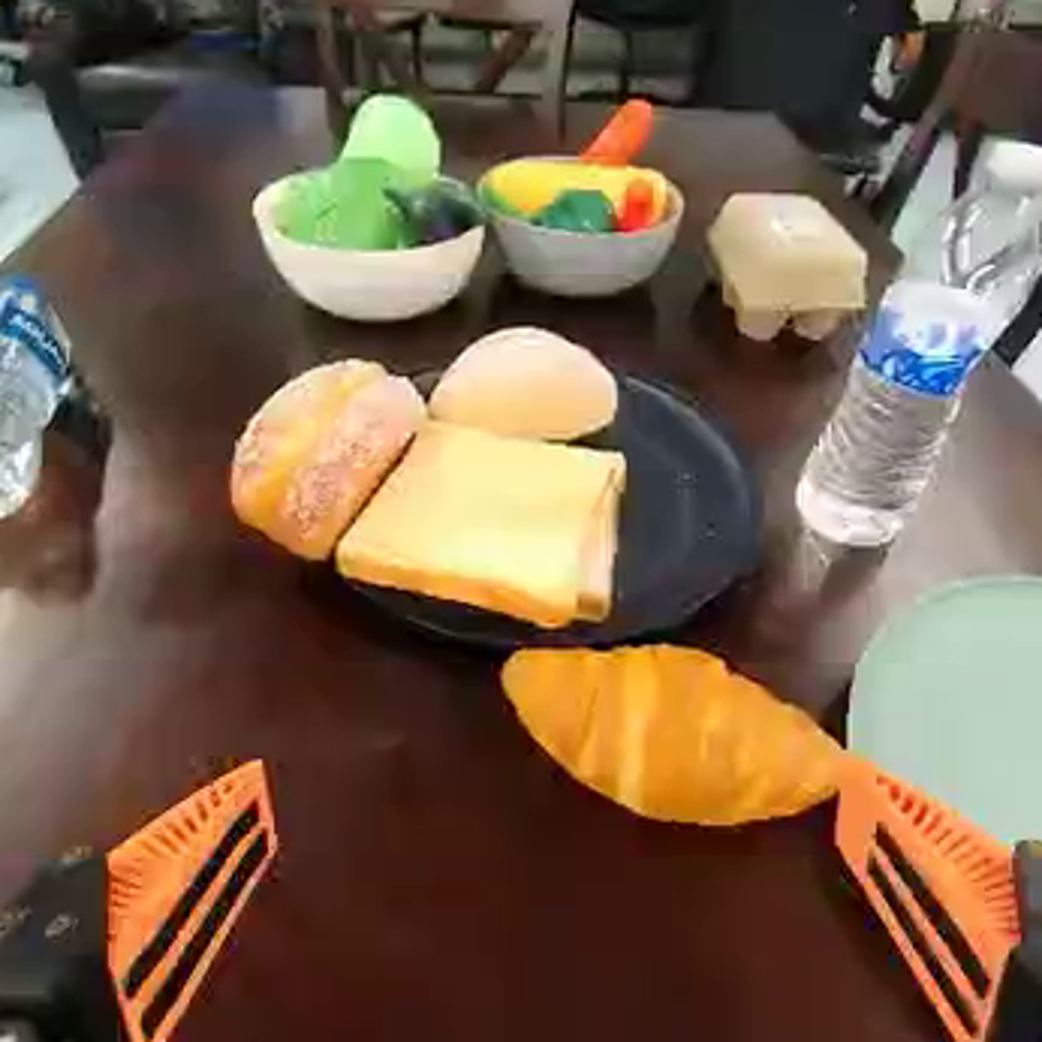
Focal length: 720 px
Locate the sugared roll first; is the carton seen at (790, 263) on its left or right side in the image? right
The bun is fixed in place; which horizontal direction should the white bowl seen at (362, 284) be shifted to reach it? right
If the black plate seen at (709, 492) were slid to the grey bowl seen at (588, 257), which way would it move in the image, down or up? up
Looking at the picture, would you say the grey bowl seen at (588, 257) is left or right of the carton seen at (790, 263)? left
